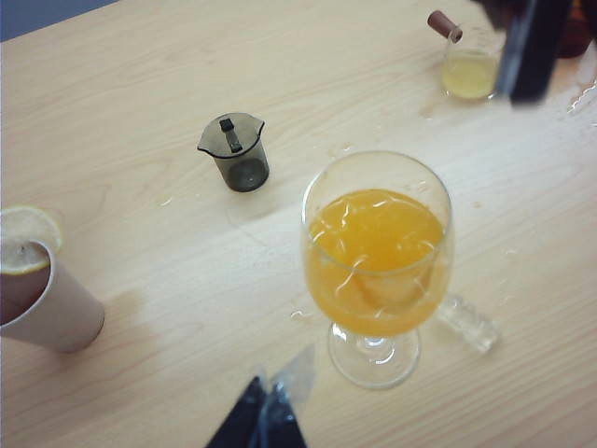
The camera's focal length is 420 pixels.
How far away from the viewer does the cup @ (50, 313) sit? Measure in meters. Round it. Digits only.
0.32
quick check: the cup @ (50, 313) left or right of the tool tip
left
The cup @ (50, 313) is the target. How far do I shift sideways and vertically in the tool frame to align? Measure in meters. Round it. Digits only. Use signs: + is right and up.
-0.19, -0.14
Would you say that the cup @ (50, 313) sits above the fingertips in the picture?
yes
